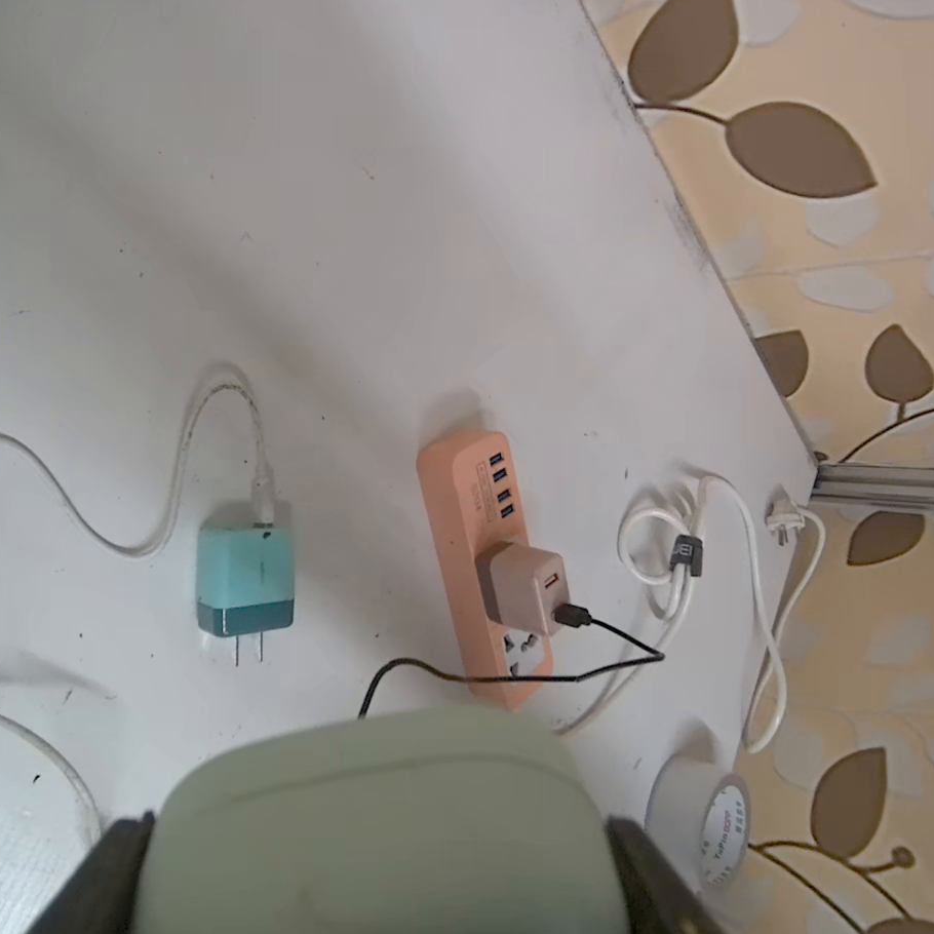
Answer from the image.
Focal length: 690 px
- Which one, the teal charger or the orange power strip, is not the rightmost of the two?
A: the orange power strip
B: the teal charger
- B
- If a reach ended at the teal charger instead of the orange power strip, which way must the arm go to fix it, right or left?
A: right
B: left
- A
